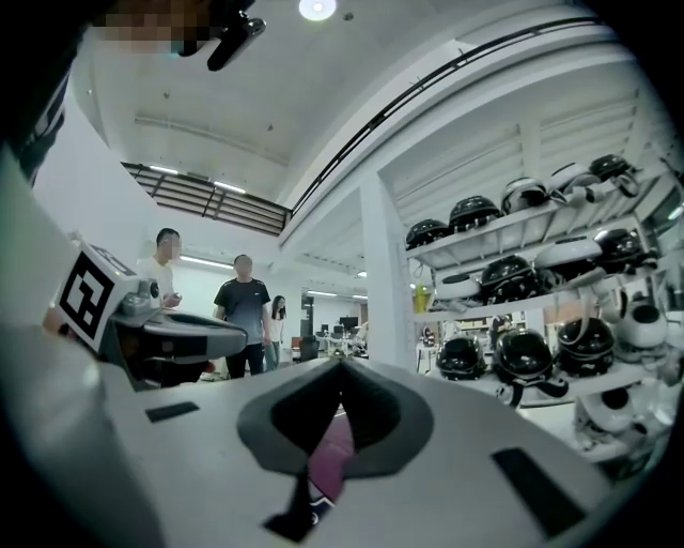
Operator: Give an estimate of the distance between pixel (345,173) and pixel (214,176).
A. 860 cm
B. 571 cm
Robot: B.
Operator: Less than 150 cm between the lens and pixel (205,229)?
A. Yes
B. No
Robot: B.
Operator: Say which is nearer to the lens: pixel (345,173) or pixel (369,170).
A. pixel (345,173)
B. pixel (369,170)
Robot: B.
Operator: Which is nearer in depth, pixel (236,236) or pixel (214,176)?
A. pixel (236,236)
B. pixel (214,176)
Robot: A.
Operator: What's nearer the camera in this picture, pixel (395,323) or pixel (255,229)?
A. pixel (395,323)
B. pixel (255,229)
Robot: A.
